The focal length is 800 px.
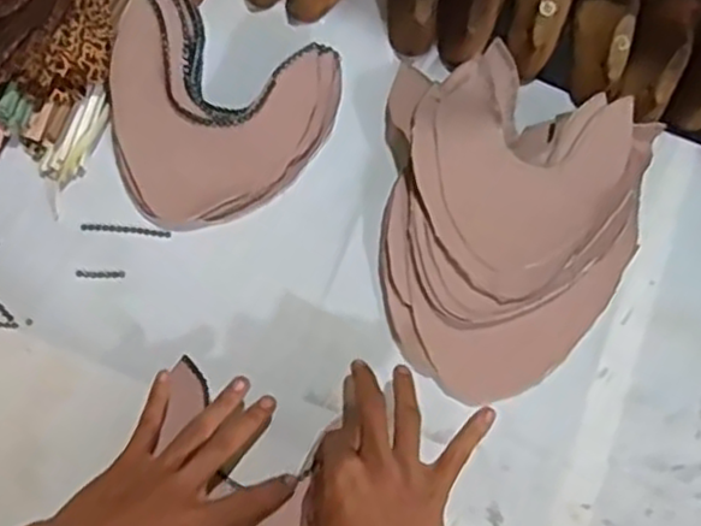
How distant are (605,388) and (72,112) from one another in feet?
1.56

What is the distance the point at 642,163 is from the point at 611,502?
0.27m

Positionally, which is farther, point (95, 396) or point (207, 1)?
point (207, 1)

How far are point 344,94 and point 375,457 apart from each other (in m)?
0.31

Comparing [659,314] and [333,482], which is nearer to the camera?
[333,482]

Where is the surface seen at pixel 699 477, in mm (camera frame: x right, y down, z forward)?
(268, 166, 656)

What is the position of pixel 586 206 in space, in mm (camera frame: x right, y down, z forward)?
(178, -44, 634)

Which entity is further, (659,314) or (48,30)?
(659,314)

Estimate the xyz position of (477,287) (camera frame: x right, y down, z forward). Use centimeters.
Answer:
(9.5, 1.8, 62.2)

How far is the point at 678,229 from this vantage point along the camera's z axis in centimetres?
69.3

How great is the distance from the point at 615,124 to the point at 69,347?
18.29 inches

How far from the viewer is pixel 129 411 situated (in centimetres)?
58.7

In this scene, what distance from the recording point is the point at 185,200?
631 millimetres

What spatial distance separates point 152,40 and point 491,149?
0.28 metres

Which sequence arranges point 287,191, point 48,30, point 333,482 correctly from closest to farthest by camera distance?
point 333,482 → point 48,30 → point 287,191

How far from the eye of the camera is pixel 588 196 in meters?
0.64

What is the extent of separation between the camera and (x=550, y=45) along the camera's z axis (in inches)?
26.28

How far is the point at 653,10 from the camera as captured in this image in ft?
2.30

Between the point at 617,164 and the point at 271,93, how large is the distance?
280 millimetres

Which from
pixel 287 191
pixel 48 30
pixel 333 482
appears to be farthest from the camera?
pixel 287 191

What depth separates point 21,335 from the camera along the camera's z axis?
1.958 ft

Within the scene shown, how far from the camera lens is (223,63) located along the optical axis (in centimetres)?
67.0

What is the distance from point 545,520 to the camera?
2.069 feet
